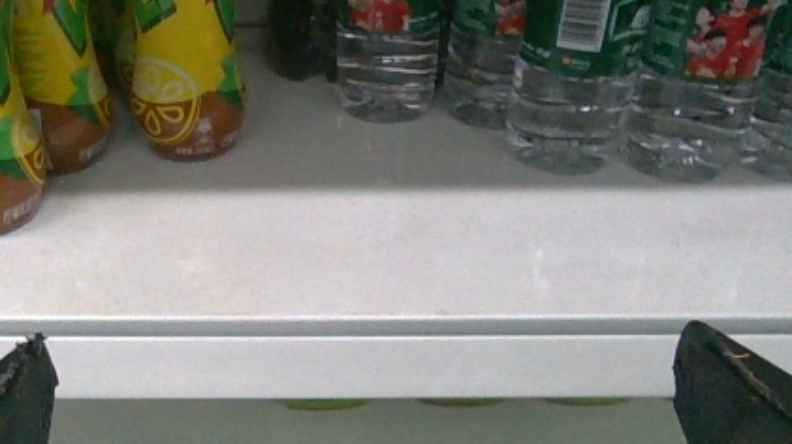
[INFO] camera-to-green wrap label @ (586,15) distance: 38.3 centimetres
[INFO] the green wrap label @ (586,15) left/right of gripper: Right
